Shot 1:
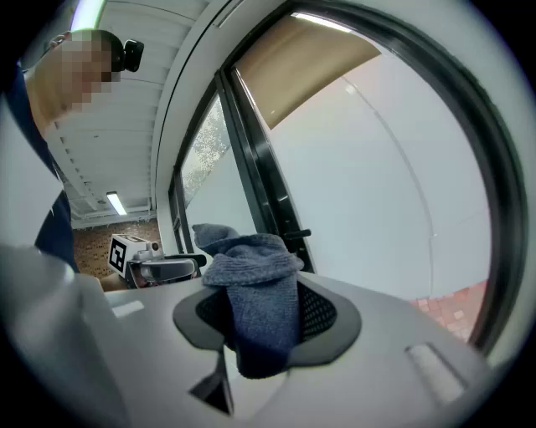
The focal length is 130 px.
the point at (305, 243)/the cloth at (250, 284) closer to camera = cloth at (250, 284)
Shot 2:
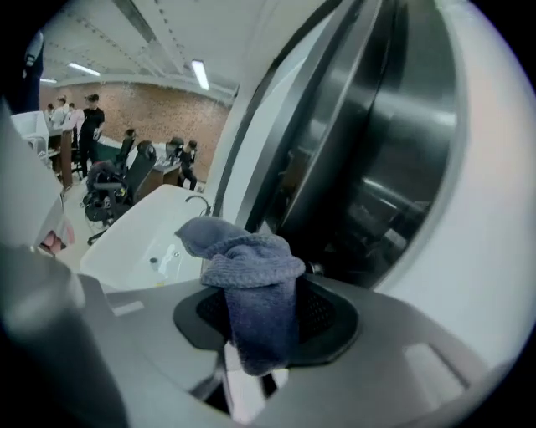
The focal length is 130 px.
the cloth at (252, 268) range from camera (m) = 0.07
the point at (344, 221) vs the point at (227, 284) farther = point at (344, 221)
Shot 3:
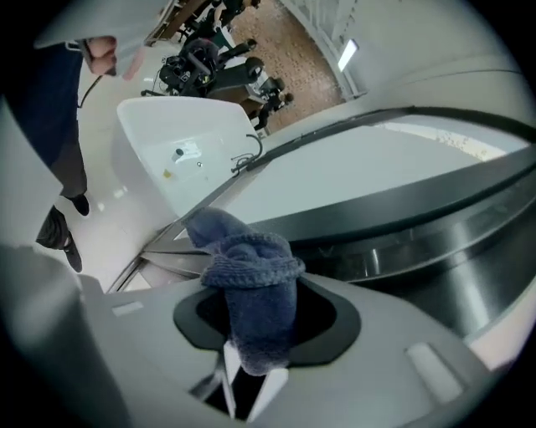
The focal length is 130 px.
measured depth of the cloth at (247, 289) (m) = 0.07
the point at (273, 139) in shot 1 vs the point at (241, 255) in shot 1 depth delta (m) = 0.45
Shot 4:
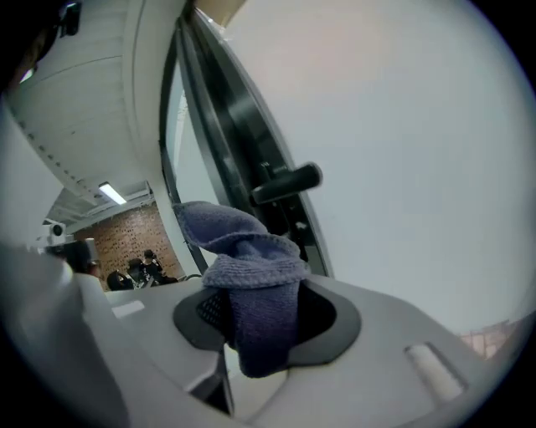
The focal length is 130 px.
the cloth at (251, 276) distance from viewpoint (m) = 0.07
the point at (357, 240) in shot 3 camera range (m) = 0.12
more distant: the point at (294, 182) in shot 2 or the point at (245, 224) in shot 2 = point at (245, 224) in shot 2
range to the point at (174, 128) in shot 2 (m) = 2.63
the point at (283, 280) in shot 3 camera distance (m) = 0.07
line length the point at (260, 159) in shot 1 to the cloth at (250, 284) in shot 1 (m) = 0.58
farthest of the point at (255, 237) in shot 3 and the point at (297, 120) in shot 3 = point at (297, 120) in shot 3
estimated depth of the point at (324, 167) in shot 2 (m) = 0.10
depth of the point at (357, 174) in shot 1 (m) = 0.34
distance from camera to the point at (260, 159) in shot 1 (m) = 0.58
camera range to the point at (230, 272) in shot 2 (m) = 0.07
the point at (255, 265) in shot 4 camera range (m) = 0.08
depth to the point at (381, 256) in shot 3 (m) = 0.09
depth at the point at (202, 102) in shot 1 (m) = 0.95
